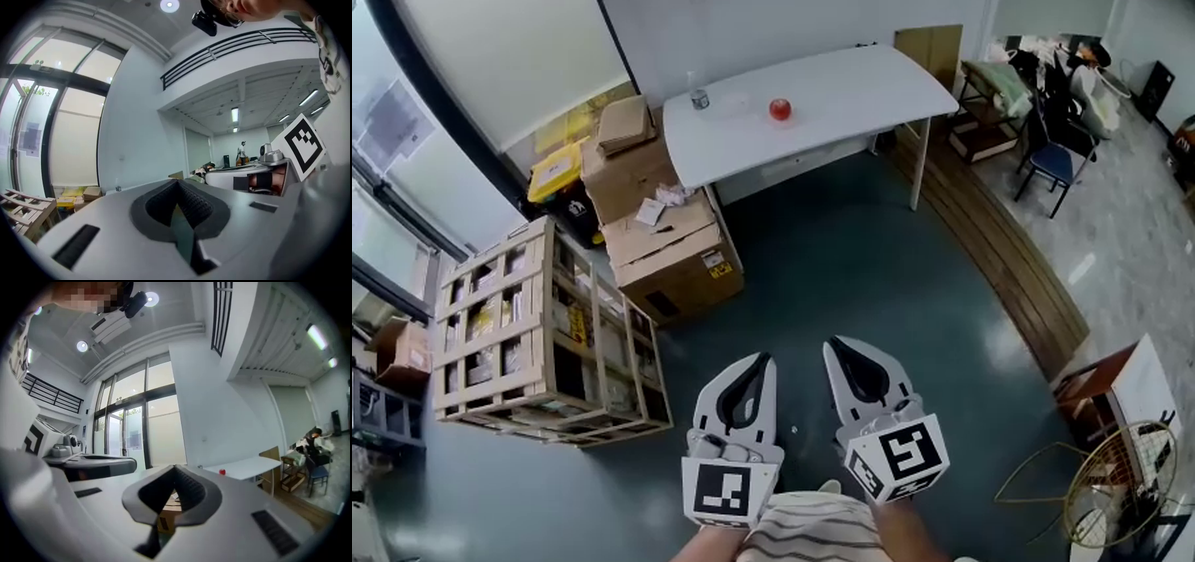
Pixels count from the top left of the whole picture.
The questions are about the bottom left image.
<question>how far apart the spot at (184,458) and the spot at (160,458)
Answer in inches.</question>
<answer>Estimated: 22.2in.</answer>
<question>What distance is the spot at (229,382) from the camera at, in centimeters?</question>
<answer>Around 154.9cm.</answer>
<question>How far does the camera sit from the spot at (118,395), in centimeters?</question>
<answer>About 252.9cm from the camera.</answer>
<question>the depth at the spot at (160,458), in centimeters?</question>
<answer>About 182.1cm from the camera.</answer>
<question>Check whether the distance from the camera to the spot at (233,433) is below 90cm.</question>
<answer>No</answer>
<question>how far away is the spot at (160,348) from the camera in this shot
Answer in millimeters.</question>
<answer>Its depth is about 2377mm.</answer>
